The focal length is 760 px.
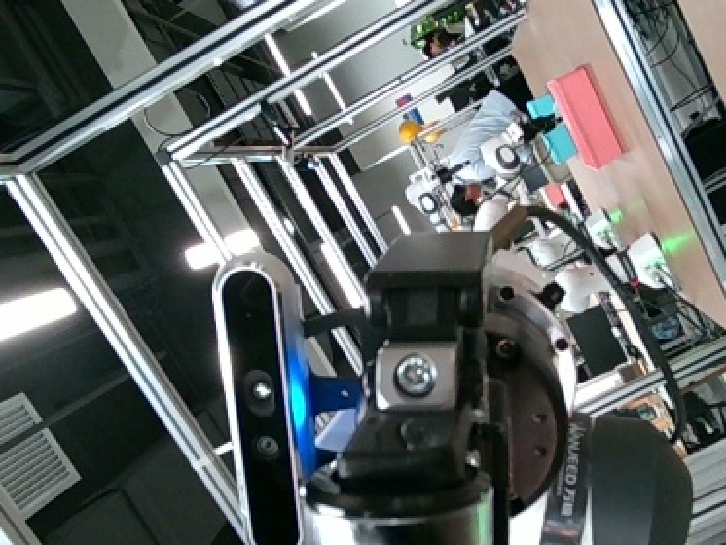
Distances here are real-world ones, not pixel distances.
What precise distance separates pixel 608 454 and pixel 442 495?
245 mm

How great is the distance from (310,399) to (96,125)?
127.6cm

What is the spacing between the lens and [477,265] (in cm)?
17.1

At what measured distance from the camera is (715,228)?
189.6 centimetres

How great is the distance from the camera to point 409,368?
153mm

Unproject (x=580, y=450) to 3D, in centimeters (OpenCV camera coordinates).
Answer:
(10.5, 8.6, 34.8)

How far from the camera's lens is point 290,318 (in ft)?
0.752

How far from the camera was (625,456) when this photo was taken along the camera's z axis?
0.345 metres

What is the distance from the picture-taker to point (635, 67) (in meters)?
1.847

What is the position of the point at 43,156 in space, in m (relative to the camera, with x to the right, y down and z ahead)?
(-0.543, -0.195, 1.402)

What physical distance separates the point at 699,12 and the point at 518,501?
1.154 m

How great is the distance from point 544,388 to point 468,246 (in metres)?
0.109

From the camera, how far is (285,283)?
0.218 metres

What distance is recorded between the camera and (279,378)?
0.736ft

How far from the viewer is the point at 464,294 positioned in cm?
16.8

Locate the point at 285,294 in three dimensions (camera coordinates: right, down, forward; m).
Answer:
(-0.021, 0.007, 0.215)
